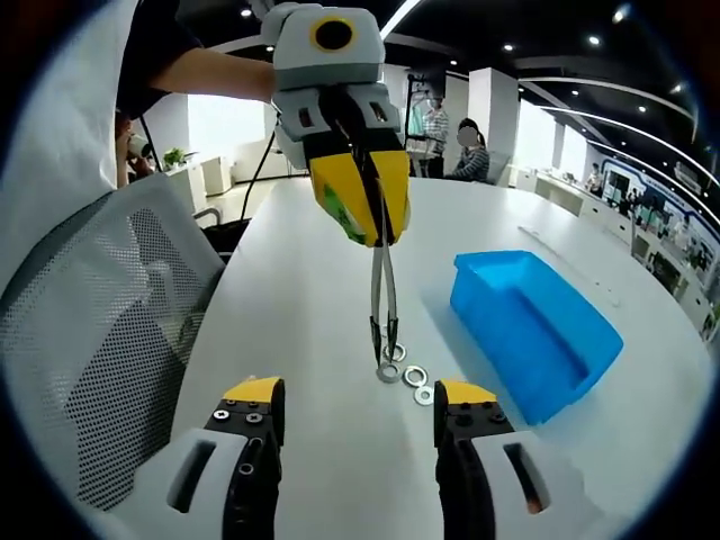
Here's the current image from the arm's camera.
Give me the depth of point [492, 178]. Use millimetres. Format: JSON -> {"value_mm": 1885}
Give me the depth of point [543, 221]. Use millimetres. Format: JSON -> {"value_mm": 525}
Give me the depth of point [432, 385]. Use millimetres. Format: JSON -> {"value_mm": 157}
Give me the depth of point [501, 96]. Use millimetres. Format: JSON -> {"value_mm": 2721}
